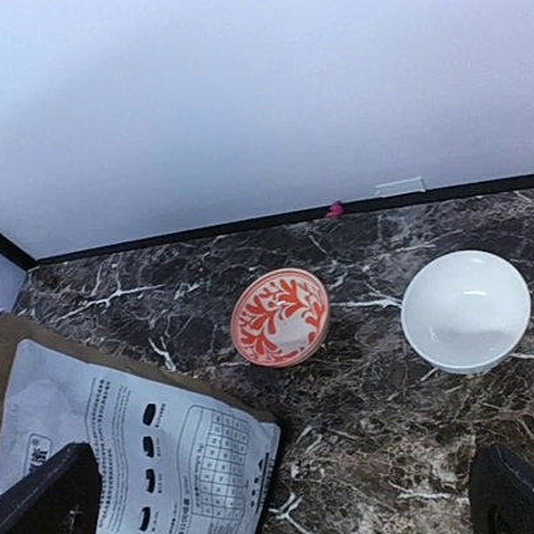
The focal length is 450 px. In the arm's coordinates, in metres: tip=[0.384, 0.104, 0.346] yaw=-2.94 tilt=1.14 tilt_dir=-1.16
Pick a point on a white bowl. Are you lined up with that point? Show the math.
White bowl: pixel (467, 305)
Where the gripper would land, going straight down: (441, 513)
Offset right in the picture ≈ 0.056 m
Offset up in the picture ≈ 0.189 m
Picture right, in the arm's axes = (cos(yaw), sin(yaw)) = (cos(-2.94), sin(-2.94)) = (-0.980, -0.200)
Picture up, in the arm's axes = (-sin(yaw), cos(yaw)) = (0.200, -0.980)
Move = offset right · picture right + offset up · picture up = 0.056 · (-0.980, -0.200) + 0.189 · (0.200, -0.980) = (-0.017, -0.196) m
New position = tip + move = (0.384, 0.104) + (-0.017, -0.196) = (0.367, -0.092) m
Distance to move = √((-0.017)² + (-0.196)²) = 0.197 m
Lined up (within 0.02 m)? 0.197 ≥ 0.02, so no
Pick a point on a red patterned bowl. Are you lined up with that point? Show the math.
Red patterned bowl: pixel (282, 313)
Where the gripper would land, going straight down: (441, 513)
Offset right in the picture ≈ -0.148 m
Offset up in the picture ≈ 0.238 m
Picture right, in the arm's axes = (cos(yaw), sin(yaw)) = (cos(-2.94), sin(-2.94)) = (-0.980, -0.200)
Picture up, in the arm's axes = (-sin(yaw), cos(yaw)) = (0.200, -0.980)
Move = offset right · picture right + offset up · picture up = -0.148 · (-0.980, -0.200) + 0.238 · (0.200, -0.980) = (0.193, -0.204) m
New position = tip + move = (0.384, 0.104) + (0.193, -0.204) = (0.577, -0.100) m
Distance to move = √(0.193² + (-0.204)²) = 0.281 m
Lined up (within 0.02 m)? 0.281 ≥ 0.02, so no
